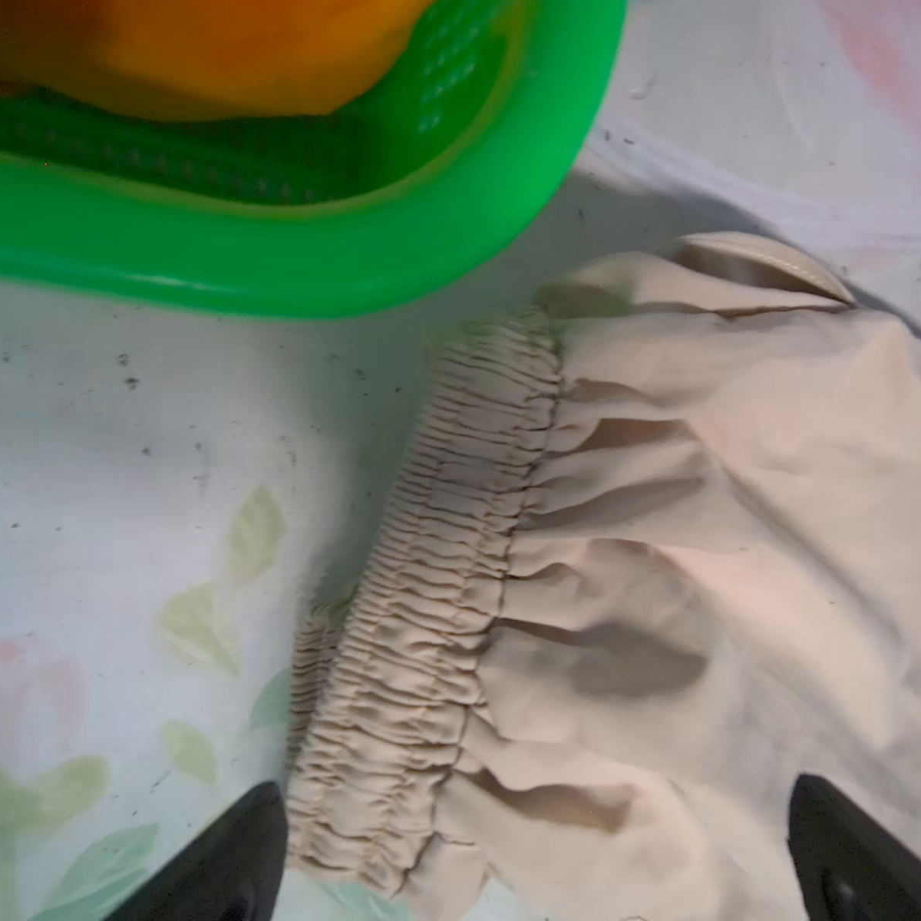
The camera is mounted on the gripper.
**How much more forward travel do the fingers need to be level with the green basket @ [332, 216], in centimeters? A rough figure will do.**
4 cm.

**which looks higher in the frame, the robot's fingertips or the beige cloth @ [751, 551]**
In the frame, the beige cloth @ [751, 551] appears higher than the robot's fingertips.

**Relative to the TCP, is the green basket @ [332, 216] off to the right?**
No

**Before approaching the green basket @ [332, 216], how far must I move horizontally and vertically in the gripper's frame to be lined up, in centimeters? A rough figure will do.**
It's 3 cm left and 9 cm up in the gripper's frame.

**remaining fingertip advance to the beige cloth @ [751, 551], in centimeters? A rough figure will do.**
Roughly 8 cm.

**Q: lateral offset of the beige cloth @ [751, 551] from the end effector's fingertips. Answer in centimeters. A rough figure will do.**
I'd say 7 cm right.

